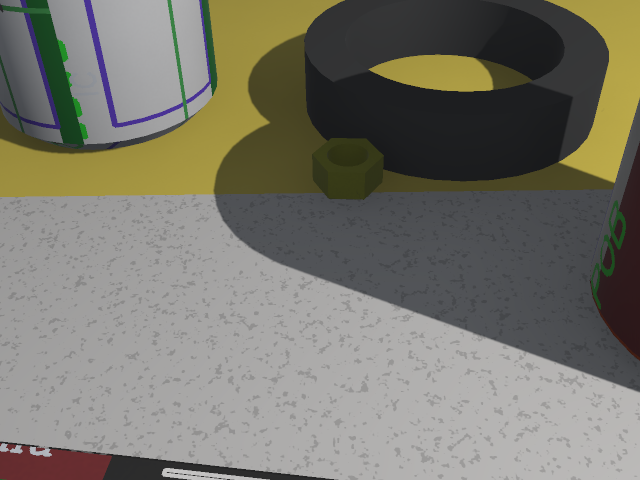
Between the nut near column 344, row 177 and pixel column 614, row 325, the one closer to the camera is pixel column 614, row 325.
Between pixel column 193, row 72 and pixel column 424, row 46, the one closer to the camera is pixel column 193, row 72.
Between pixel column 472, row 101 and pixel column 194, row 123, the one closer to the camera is pixel column 472, row 101.
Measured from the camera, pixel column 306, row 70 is 26 cm away.
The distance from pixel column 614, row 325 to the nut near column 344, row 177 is 9 cm.
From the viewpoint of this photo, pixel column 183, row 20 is 24 cm away.
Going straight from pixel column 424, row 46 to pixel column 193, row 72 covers 10 cm.
